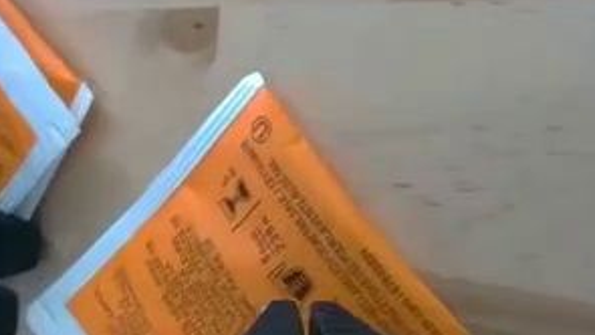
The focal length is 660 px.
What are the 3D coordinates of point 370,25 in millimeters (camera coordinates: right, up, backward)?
(12, 24, -116)

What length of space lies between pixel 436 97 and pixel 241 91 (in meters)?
0.04

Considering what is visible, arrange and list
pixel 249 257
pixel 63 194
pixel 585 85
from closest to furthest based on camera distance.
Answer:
pixel 585 85 < pixel 249 257 < pixel 63 194

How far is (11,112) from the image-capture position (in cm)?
14.8

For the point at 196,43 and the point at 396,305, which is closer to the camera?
the point at 396,305

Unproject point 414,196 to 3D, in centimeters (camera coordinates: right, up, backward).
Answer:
(1.9, -0.5, -11.2)

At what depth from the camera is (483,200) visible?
0.351ft

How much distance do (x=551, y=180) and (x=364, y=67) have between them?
1.42 inches

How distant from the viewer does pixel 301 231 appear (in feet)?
0.40

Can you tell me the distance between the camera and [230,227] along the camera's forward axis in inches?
5.07

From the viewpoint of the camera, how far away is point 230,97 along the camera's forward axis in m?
0.13

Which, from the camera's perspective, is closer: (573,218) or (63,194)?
(573,218)

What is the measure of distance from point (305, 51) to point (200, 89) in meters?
0.02

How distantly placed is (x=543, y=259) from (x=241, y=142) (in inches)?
2.29

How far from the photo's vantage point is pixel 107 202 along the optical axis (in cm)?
14.6

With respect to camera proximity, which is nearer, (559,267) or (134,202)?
(559,267)

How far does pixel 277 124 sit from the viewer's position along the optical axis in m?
0.12

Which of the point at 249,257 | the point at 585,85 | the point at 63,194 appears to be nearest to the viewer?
the point at 585,85

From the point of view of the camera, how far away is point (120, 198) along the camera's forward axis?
14.4 centimetres

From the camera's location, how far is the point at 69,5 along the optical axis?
0.15m

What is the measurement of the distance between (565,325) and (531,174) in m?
0.02

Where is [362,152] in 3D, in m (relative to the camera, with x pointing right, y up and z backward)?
(0.011, 0.002, -0.117)

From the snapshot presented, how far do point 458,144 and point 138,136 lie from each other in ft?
0.23
